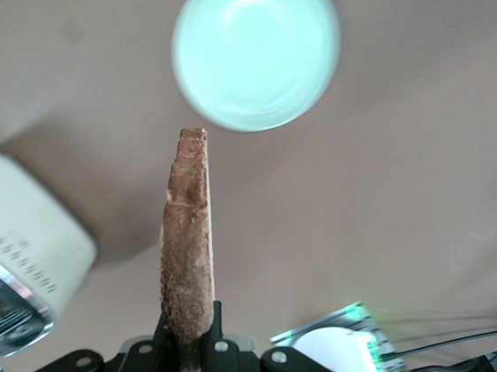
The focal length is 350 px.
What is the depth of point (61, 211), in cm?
55.9
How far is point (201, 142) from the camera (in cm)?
14.5
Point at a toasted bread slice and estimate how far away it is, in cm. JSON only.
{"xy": [189, 250], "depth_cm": 12.5}
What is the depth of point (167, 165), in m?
0.539
